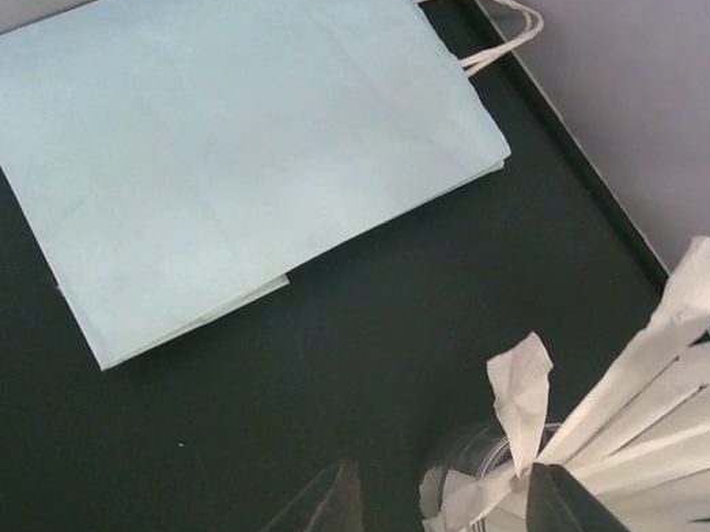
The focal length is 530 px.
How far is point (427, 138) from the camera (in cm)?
32.9
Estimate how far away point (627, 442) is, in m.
0.16
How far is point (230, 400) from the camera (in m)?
0.30
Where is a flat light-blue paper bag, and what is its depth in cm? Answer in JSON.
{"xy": [245, 155], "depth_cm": 30.9}
